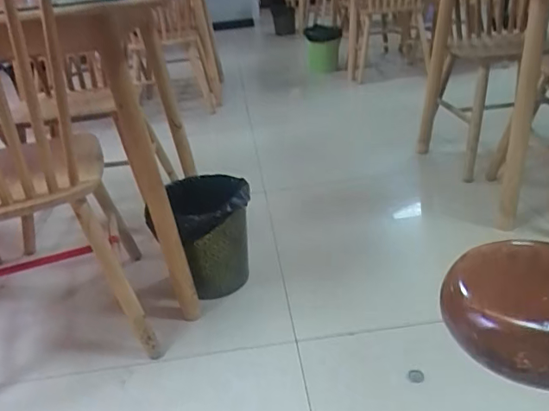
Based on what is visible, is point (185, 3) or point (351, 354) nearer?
point (351, 354)

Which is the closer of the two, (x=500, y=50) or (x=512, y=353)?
(x=512, y=353)

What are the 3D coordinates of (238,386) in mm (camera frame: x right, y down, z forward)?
(-73, 368, 1016)

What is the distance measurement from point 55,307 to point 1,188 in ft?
1.688

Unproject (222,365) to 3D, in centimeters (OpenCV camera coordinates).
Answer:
(-11.0, 33.8, 105.4)

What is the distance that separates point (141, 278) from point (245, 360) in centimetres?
53.9

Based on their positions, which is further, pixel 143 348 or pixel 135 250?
pixel 135 250

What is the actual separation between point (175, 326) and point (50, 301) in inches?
15.54

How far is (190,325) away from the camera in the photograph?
1.167 metres

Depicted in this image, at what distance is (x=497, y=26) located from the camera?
2.364 metres

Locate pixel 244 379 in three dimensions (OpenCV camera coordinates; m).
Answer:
(-0.061, 0.357, 1.024)

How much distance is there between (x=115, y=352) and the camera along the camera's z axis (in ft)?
3.655

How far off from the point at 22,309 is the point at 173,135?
2.173ft

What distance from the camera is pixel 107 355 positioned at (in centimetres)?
111.6

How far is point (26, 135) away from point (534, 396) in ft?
3.225

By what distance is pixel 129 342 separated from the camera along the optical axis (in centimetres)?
113.1

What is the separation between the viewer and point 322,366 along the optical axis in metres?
1.007

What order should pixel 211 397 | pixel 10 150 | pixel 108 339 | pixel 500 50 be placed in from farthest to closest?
pixel 500 50 > pixel 108 339 > pixel 211 397 > pixel 10 150

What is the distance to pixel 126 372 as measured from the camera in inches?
41.96

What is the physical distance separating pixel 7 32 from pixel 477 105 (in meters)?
1.559

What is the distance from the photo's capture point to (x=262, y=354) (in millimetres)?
1053

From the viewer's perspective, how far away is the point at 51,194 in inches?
37.59

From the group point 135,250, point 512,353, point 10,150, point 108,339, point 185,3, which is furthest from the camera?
point 185,3
